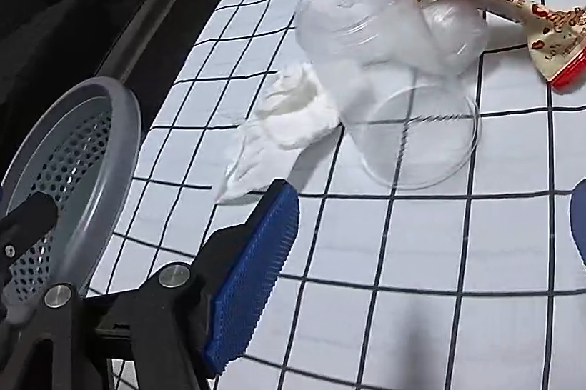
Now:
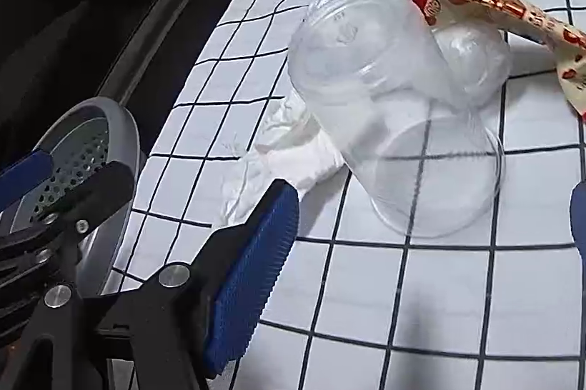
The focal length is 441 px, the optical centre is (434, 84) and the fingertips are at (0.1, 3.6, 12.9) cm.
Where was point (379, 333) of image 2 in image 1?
[366, 276]
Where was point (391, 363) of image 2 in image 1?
[376, 304]
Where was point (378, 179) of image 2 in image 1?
[367, 140]
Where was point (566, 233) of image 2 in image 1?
[535, 184]
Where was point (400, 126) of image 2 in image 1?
[387, 94]
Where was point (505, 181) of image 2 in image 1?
[481, 140]
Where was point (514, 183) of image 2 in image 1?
[489, 141]
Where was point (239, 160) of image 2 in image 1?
[238, 128]
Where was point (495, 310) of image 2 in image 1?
[471, 251]
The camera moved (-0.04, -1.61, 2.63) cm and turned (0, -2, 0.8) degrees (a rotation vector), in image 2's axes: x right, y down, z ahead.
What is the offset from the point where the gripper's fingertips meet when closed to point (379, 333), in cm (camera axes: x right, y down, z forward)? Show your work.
Same point in image 1: (366, 276)
Lens distortion: too large to triangulate
Depth by eye ≈ 16.4 cm
Right of the camera ≈ -2.4 cm
Down from the camera ≈ 10.6 cm
From the fingertips = (right, down, depth) - fingertips = (-2.4, 10.6, 16.4) - (0.1, 3.6, 12.9) = (-2.5, 7.0, 3.5) cm
Would the fingertips close on that exact spot? no
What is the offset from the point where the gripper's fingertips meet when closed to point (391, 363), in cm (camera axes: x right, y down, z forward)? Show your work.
Same point in image 1: (376, 304)
Lens distortion: too large to triangulate
Depth by eye ≈ 15.4 cm
Right of the camera ≈ -1.8 cm
Down from the camera ≈ 11.5 cm
From the fingertips = (right, down, depth) - fingertips = (-1.8, 11.5, 15.4) - (0.1, 3.6, 12.9) = (-1.9, 7.9, 2.5) cm
Would the fingertips close on that exact spot? no
